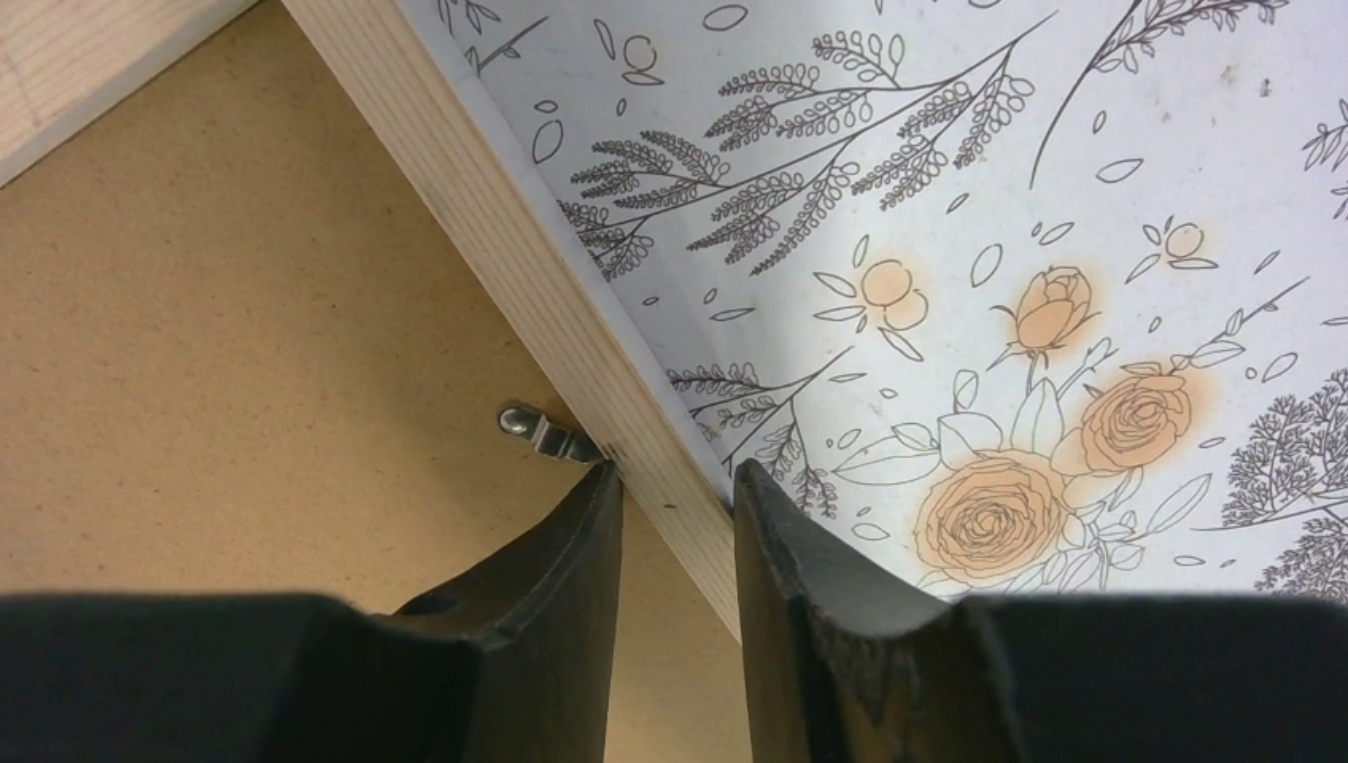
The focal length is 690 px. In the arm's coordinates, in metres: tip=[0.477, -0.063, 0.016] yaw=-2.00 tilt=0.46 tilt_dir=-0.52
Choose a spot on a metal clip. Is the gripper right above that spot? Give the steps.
Metal clip: pixel (563, 444)
Spot straight below the gripper: (676, 473)
Offset right in the picture ≈ -0.025 m
Offset up in the picture ≈ 0.006 m
Picture right, in the arm's axes = (cos(yaw), sin(yaw)) = (cos(-2.00), sin(-2.00)) = (-0.416, -0.909)
Picture up, in the arm's axes = (-sin(yaw), cos(yaw)) = (0.909, -0.416)
Move = offset right × picture right + offset up × picture up = -0.025 × (-0.416, -0.909) + 0.006 × (0.909, -0.416) = (0.016, 0.020) m
New position = tip + move = (0.477, -0.063) + (0.016, 0.020) = (0.493, -0.043) m
Distance to move = √(0.016² + 0.020²) = 0.026 m
Lined up (within 0.02 m)? 0.026 ≥ 0.02, so no
